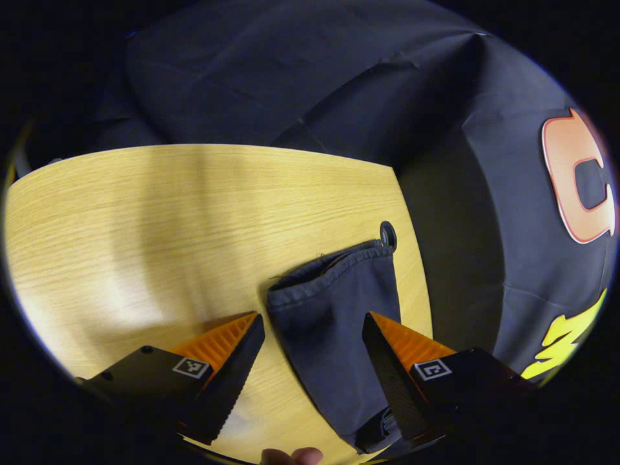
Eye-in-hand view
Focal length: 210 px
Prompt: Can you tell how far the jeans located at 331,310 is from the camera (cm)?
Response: About 17.9 centimeters.

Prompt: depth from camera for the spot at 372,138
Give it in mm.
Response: Looks like 464 millimeters.

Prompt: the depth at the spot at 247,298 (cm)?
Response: Depth: 14.7 centimeters.

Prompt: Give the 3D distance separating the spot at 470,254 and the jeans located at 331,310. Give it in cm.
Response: Roughly 35.0 centimeters.

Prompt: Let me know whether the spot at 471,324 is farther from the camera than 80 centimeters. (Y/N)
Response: N

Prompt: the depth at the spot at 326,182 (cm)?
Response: 25.3 centimeters or so.

